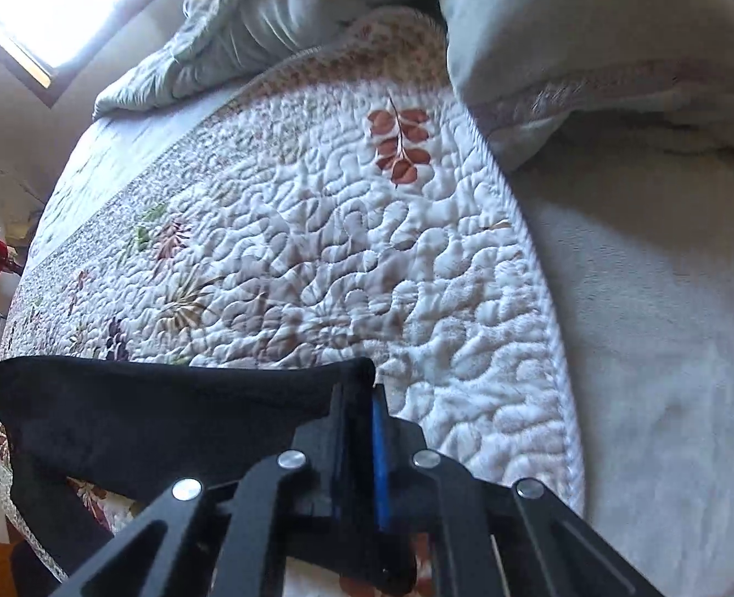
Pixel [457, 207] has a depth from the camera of twenty-two centimetres.
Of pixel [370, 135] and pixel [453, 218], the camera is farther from pixel [370, 135].
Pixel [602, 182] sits nineteen centimetres from the camera.
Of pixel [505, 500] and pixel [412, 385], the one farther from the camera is pixel [412, 385].
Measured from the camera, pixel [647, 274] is sixteen centimetres away.
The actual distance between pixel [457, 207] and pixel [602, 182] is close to twelve centimetres.
